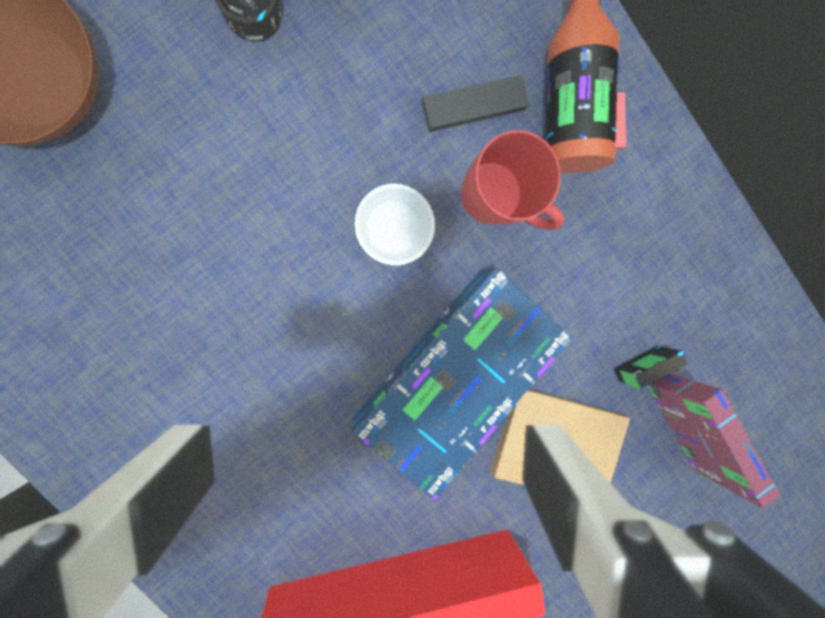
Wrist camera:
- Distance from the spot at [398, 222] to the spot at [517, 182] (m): 0.13
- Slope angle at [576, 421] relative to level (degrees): 0
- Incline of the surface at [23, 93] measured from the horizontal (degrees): 0
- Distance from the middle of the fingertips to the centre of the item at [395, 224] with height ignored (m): 0.11
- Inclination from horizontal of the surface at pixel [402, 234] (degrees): 0
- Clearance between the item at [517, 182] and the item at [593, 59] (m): 0.02
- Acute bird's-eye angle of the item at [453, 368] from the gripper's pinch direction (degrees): 49
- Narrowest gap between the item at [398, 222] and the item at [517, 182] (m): 0.03
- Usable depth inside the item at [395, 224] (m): 0.02
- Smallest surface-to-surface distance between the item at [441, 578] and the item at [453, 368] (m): 0.08
